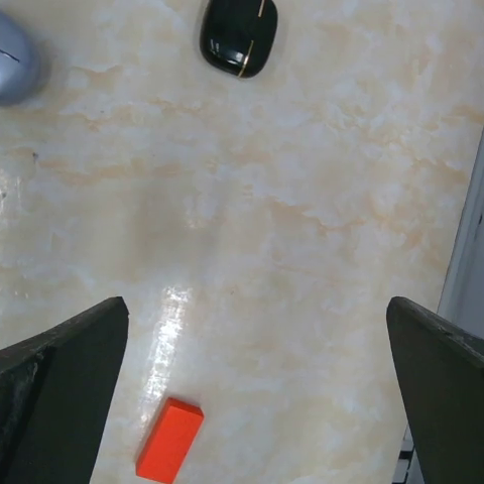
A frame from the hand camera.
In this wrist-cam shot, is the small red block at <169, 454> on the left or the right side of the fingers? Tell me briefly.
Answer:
Left, as far as I can tell.
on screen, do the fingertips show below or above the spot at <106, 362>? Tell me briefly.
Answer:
In the 2D image, the fingertips are above the spot at <106, 362>.
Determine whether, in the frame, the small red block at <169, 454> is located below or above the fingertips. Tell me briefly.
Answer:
In the frame, the small red block at <169, 454> is below the fingertips.
